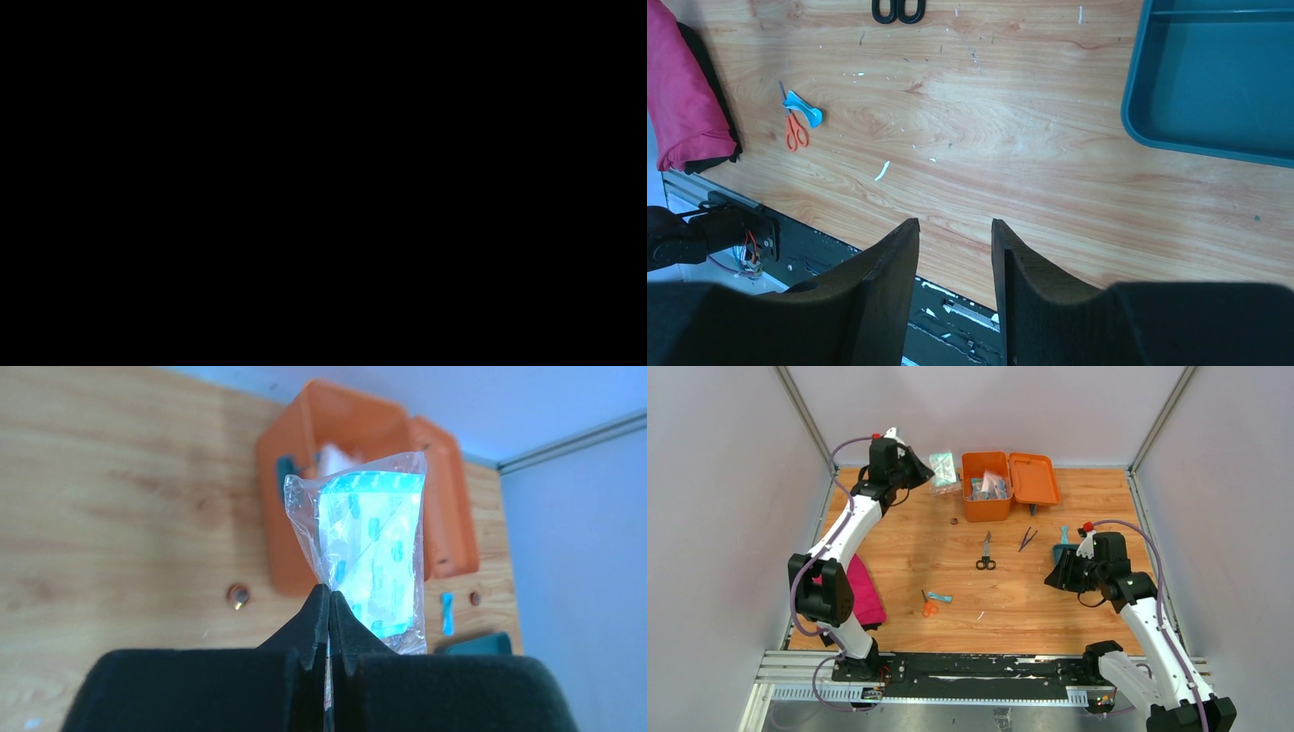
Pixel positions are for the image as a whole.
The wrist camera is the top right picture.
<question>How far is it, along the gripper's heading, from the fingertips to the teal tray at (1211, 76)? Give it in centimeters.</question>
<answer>10.1 cm or so.</answer>
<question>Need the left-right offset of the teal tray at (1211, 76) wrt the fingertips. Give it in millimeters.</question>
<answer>159 mm right.</answer>
